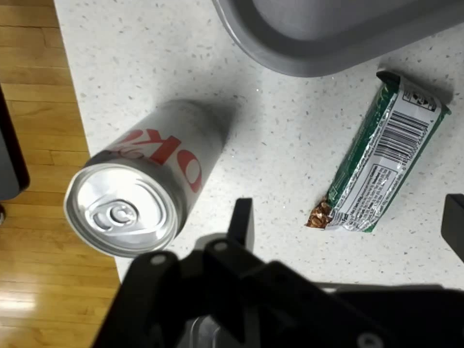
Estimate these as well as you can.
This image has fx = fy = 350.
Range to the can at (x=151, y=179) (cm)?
It's about 15.9 centimetres away.
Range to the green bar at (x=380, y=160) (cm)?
It's about 23.9 centimetres away.
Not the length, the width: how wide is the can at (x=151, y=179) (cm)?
Approximately 5.1 centimetres.
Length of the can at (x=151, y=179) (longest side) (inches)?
Looks like 4.5 inches.
